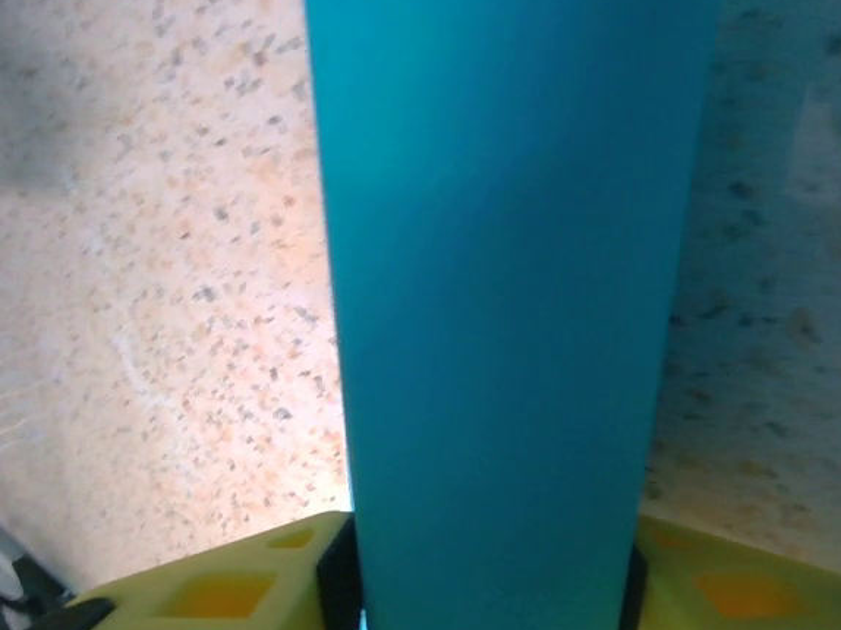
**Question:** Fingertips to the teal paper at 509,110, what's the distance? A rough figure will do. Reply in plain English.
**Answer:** The gap from the gripper tips to the teal paper at 509,110 is around 68 mm.

